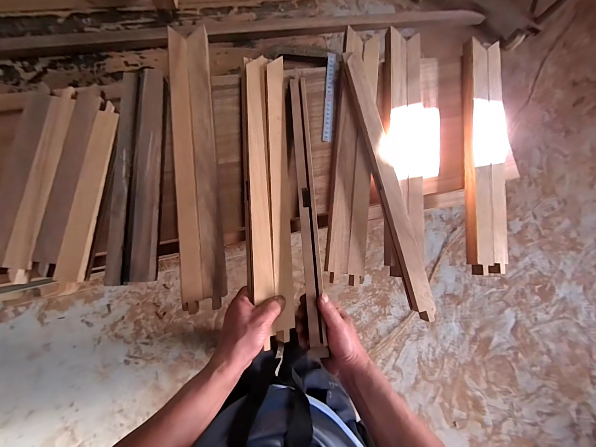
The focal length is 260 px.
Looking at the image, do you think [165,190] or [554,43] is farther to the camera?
[554,43]

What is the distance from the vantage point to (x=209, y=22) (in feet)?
1.971

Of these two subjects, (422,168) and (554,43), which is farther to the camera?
(554,43)

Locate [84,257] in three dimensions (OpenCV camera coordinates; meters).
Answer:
(-0.329, 0.052, 0.401)

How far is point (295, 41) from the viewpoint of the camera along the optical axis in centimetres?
62.2

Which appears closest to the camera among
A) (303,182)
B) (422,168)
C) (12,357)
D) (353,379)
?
(353,379)

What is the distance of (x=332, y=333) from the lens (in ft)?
1.234

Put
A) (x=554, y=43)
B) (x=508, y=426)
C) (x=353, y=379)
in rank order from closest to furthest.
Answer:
1. (x=353, y=379)
2. (x=508, y=426)
3. (x=554, y=43)

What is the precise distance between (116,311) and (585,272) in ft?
8.069

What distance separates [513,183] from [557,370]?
3.357 feet

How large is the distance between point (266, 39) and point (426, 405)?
159.8 centimetres

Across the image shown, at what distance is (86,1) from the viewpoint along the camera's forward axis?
0.563 meters

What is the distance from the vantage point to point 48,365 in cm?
104.0

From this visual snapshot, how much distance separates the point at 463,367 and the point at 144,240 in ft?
5.084

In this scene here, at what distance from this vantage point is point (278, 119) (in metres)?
0.472

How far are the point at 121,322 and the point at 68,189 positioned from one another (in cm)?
95.0

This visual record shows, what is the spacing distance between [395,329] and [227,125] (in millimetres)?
1243

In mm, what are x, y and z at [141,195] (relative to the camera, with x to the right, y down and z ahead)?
(-252, -45, 420)

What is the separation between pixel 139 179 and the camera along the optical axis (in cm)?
42.4

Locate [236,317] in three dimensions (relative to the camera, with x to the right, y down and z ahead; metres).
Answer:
(-0.086, 0.133, 0.369)

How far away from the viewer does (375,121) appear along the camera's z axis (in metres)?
0.467

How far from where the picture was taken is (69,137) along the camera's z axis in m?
0.422

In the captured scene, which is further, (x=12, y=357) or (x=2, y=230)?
(x=12, y=357)
